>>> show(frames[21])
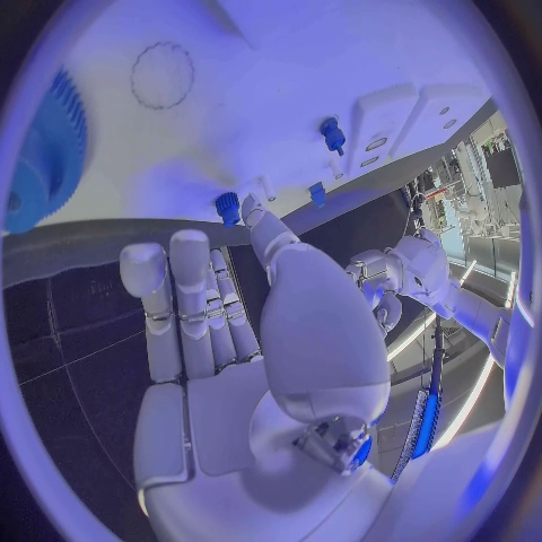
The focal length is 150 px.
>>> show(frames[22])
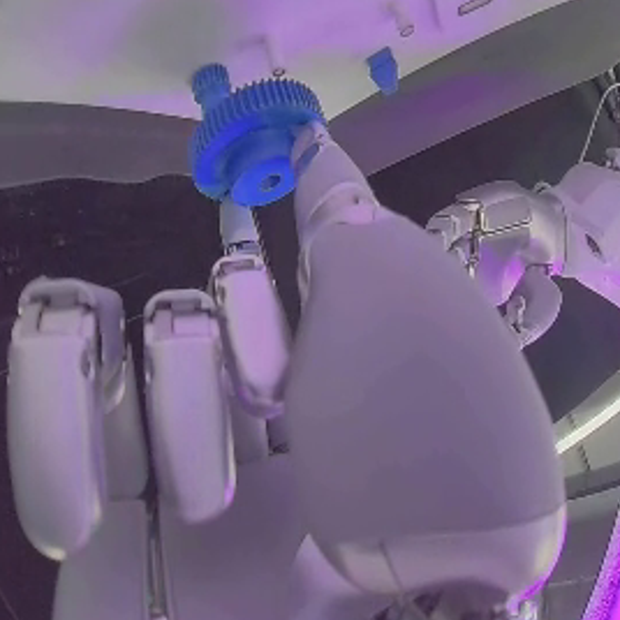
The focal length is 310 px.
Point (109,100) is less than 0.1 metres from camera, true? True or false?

False

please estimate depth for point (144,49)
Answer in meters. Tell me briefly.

Maybe 0.118 metres.

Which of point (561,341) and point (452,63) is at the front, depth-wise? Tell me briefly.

Point (452,63) is closer.

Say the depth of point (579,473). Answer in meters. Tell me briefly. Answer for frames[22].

About 2.234 metres from the camera.

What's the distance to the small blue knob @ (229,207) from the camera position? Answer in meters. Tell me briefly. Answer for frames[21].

That's 0.133 metres.

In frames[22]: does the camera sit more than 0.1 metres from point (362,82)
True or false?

True

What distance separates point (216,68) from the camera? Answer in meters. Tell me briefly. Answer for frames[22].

About 0.150 metres.

